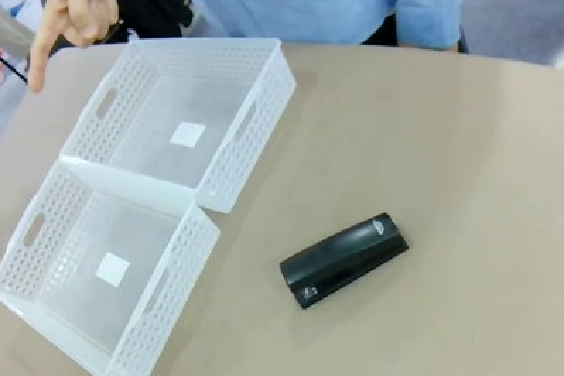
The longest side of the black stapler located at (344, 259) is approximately 0.11 metres.
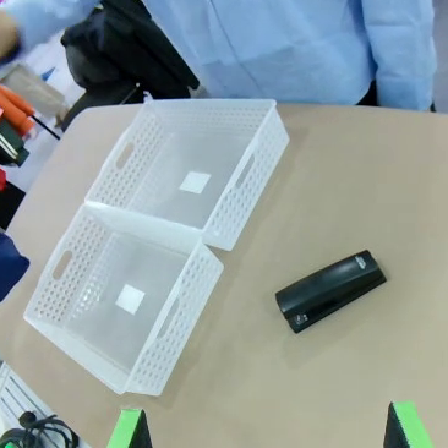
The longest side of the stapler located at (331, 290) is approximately 0.11 metres.
